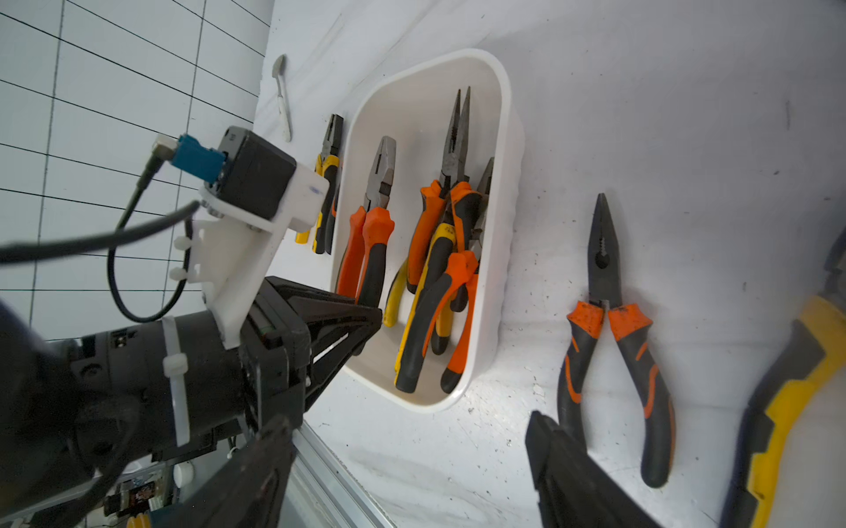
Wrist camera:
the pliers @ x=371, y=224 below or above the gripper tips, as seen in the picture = Above.
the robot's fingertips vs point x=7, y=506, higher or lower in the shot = Higher.
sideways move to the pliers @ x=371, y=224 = 3 centimetres to the left.
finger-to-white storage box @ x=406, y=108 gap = 26 centimetres.
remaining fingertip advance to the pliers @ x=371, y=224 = 15 centimetres.
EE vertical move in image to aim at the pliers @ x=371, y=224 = Up.
